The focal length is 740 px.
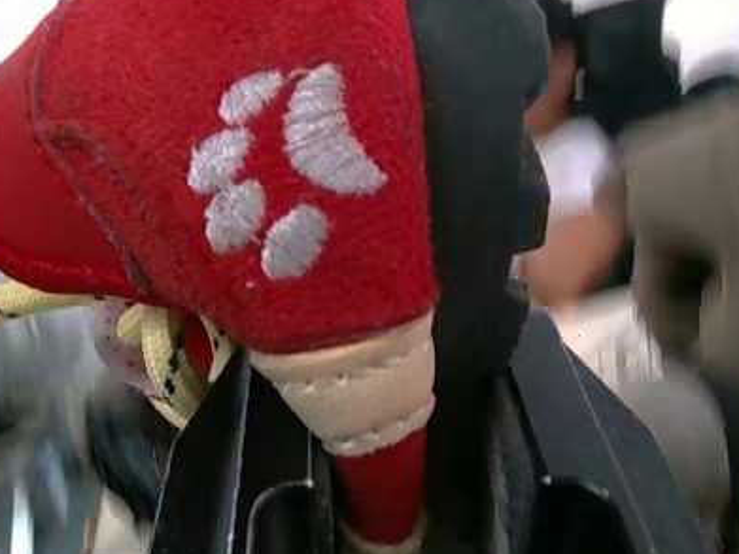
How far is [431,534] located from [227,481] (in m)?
0.026

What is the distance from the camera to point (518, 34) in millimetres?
64

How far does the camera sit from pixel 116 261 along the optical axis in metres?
0.069

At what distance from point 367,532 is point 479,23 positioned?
0.156 ft

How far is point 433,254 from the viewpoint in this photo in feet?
0.209

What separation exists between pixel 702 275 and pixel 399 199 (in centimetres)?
25.8

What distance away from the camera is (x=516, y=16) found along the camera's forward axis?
0.065 metres

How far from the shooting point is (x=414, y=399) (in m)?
0.062

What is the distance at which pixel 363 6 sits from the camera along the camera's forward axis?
56 mm

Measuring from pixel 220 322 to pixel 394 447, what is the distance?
0.018 metres

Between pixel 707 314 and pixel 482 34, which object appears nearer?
pixel 482 34

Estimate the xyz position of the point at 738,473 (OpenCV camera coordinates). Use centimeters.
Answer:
(12.5, 6.7, 25.3)

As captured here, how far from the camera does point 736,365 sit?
0.255 metres

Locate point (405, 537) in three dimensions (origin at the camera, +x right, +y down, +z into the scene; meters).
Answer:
(0.003, 0.025, 0.072)

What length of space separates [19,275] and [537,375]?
0.054 metres

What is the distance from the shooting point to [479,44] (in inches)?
2.46

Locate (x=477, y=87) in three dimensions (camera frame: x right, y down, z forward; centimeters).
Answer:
(0.9, -1.6, 6.2)

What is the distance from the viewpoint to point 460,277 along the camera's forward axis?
0.065 metres

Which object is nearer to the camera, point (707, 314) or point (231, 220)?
point (231, 220)

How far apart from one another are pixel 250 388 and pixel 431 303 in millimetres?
21

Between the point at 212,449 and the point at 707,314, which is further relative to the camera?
the point at 707,314
